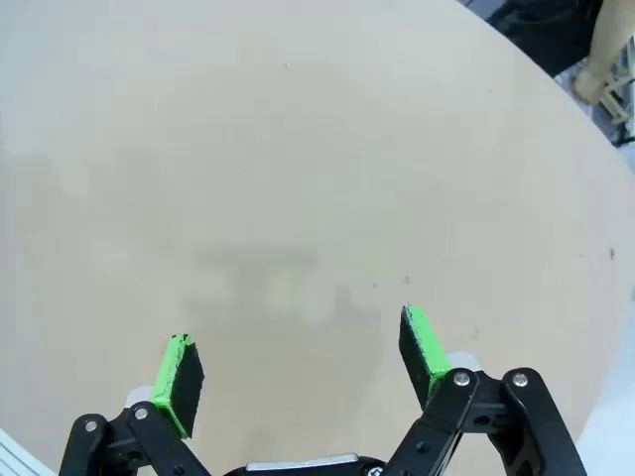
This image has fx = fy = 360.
### Find the distance between pixel (397,39) and the camera. [inches] A rough figure will do.
12

### which is deeper pixel (95,448) or pixel (14,195)
pixel (14,195)

### Can you estimate how far pixel (155,191) is from pixel (14,195)? [inches] A rough figure will do.
5

### Pixel (107,394) and pixel (459,327): which is further from the camera?
pixel (459,327)

### Who's closer to the camera, pixel (155,191) or pixel (415,72)?
pixel (155,191)

### What distance separates pixel (415,72) from pixel (459,327)? [inches] A rough figure will do.
9

